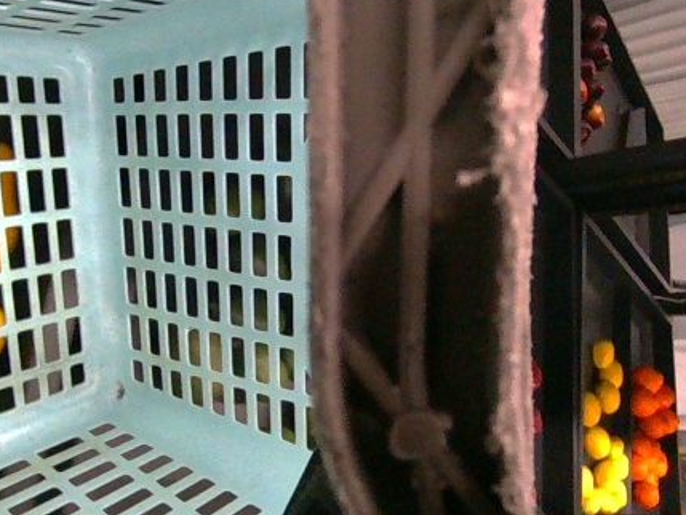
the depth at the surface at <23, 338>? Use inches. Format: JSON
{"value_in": 13.5}
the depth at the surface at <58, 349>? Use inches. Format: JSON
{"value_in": 14.0}
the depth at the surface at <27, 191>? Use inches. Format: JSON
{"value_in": 12.2}
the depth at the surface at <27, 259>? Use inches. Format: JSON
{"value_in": 13.3}
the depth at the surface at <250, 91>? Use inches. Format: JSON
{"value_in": 11.6}
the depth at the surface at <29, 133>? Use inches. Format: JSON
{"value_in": 13.1}
